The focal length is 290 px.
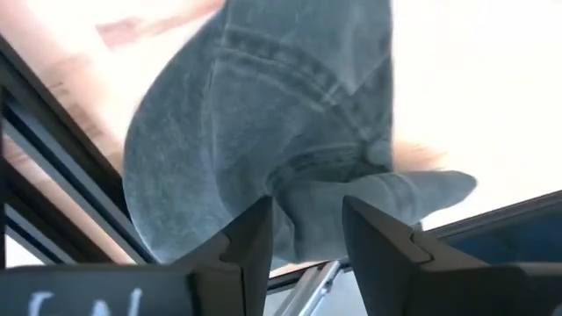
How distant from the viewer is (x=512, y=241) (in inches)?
8.83

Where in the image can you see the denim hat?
(307, 206)

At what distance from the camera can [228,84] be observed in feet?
0.48

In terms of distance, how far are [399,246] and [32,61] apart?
185 mm

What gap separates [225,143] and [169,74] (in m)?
0.05

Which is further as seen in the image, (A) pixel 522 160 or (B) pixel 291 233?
(A) pixel 522 160

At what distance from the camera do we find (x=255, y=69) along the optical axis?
0.14 metres

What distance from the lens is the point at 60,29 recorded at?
135mm

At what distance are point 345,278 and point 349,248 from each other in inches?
6.22

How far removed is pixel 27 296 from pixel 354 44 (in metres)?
0.15

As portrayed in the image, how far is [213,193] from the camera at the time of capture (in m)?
0.17

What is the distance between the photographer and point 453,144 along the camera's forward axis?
0.595 ft

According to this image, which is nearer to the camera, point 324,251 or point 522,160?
point 324,251

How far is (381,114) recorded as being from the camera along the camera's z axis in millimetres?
165

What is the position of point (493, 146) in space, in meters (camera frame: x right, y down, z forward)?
(0.137, -0.010, 0.184)

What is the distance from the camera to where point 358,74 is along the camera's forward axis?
0.496 ft

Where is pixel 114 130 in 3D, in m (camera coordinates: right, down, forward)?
(-0.098, -0.018, 0.164)

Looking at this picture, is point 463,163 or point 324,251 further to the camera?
point 463,163
